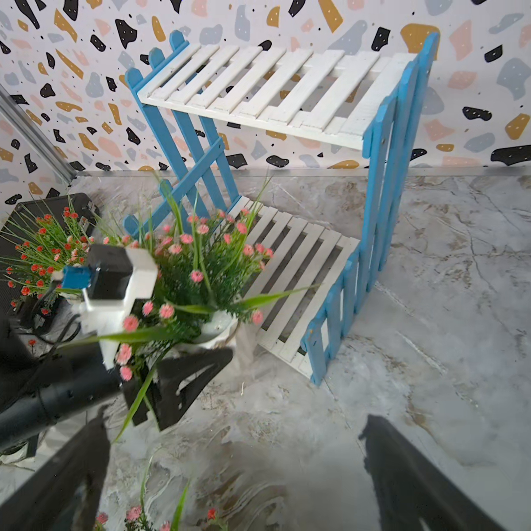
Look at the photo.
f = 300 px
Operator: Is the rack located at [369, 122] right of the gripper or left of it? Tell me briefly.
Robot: For the rack located at [369, 122], it's right.
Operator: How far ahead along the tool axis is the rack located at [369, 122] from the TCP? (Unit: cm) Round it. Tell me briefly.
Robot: 18 cm or so.
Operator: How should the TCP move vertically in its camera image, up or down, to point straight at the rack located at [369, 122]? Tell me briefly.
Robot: Up, in the camera frame.
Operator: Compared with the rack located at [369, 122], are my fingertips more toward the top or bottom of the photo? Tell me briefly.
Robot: The fingertips are closer to the bottom edge than the rack located at [369, 122].
